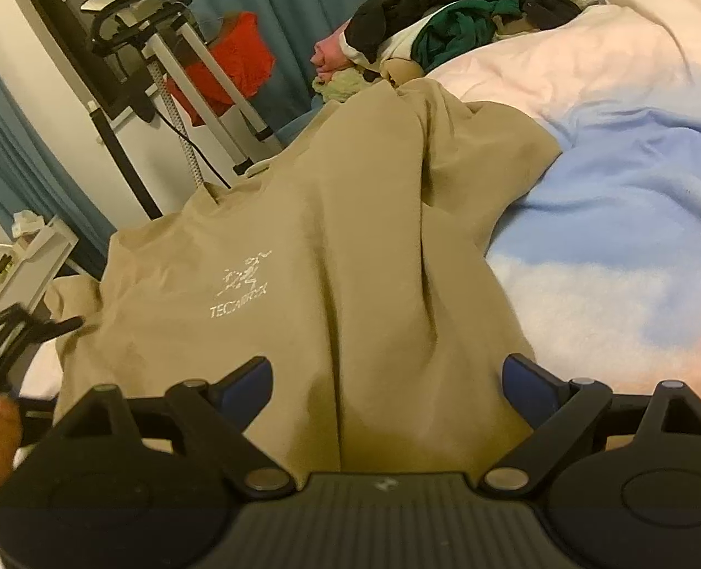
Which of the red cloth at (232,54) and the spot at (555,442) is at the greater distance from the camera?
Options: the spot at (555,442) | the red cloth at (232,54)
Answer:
the red cloth at (232,54)
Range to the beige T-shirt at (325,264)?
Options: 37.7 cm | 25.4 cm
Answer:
25.4 cm
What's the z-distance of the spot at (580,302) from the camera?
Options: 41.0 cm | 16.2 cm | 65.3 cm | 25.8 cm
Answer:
16.2 cm
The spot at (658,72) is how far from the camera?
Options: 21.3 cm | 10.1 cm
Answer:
21.3 cm
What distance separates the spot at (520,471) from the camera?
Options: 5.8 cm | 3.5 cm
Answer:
5.8 cm
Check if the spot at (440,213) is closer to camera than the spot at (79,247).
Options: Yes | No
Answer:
Yes
